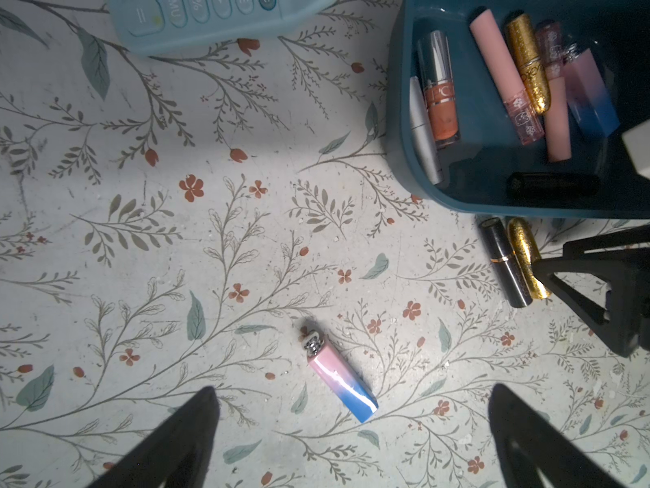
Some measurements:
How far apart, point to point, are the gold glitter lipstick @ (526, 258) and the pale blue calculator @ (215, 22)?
282 millimetres
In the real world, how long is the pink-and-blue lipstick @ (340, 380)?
82 millimetres
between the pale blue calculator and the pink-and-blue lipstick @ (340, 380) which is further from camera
the pink-and-blue lipstick
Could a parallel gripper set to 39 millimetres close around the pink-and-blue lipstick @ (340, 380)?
yes
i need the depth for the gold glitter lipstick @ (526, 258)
233 millimetres
